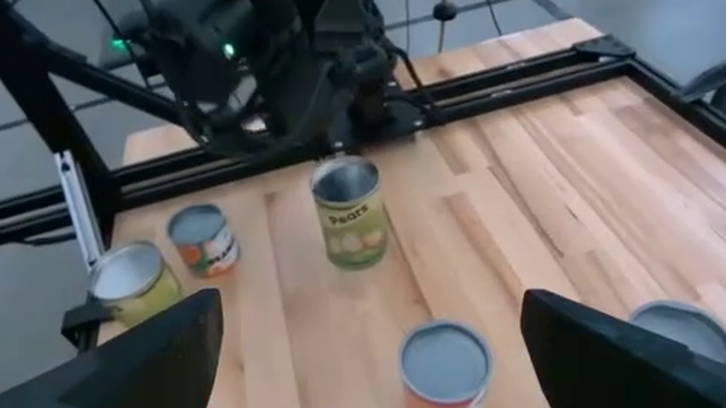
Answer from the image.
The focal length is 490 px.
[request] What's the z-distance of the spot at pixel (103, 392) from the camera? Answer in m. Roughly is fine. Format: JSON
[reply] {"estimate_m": 0.06}
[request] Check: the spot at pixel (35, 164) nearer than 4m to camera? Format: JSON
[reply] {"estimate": true}
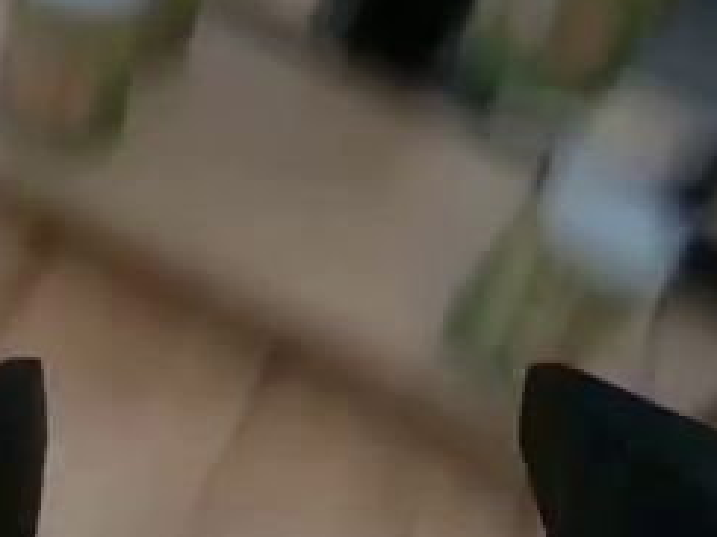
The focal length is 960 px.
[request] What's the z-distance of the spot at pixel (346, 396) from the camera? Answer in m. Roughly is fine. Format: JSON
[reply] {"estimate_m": 0.49}
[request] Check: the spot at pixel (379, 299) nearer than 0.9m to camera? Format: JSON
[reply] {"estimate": true}
